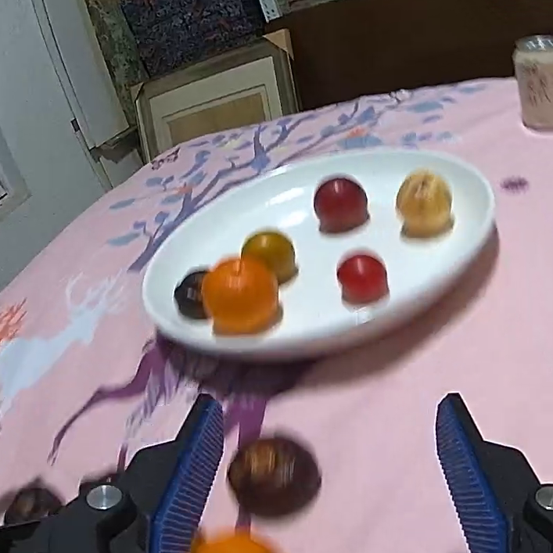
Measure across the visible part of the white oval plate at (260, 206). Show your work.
Real size ≈ 24.0 cm
Opposite edges: (146, 310), (494, 200)
Size in pixels = √((494 − 146)² + (310 − 200)²) = 365 px
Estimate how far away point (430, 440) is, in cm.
20.5
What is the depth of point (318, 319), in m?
0.292
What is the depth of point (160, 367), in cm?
30.7
